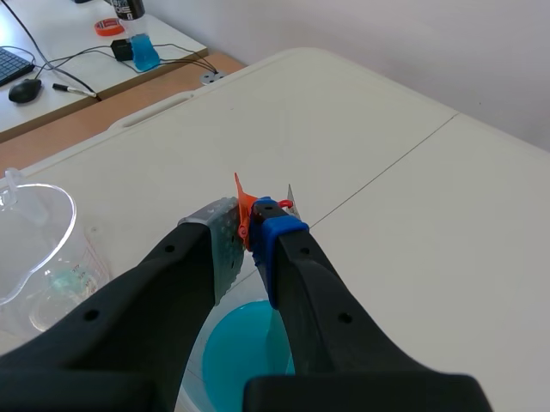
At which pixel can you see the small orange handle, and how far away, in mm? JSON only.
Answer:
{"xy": [242, 209], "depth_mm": 126}

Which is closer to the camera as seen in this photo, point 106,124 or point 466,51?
point 466,51

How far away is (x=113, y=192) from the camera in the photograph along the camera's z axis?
344mm

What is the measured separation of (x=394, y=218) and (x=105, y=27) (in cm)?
115.2

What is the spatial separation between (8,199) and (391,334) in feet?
0.969

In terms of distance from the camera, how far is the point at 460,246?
0.953ft

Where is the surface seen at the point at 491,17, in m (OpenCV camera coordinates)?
(0.284, -0.250, 0.444)

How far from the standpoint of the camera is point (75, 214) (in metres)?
0.217

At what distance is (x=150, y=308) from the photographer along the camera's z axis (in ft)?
0.242

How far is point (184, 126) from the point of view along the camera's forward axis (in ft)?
1.335

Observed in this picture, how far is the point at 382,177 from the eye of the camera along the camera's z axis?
0.345m

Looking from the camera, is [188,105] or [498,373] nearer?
[498,373]

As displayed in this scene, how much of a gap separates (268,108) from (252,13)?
49.7 cm

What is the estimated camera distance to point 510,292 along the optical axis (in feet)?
0.863

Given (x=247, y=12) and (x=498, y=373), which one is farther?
(x=247, y=12)

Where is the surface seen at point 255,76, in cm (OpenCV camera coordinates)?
(-3.5, -17.9, 47.3)

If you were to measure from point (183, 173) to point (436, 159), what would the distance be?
27.1cm

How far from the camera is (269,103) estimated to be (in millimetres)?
434
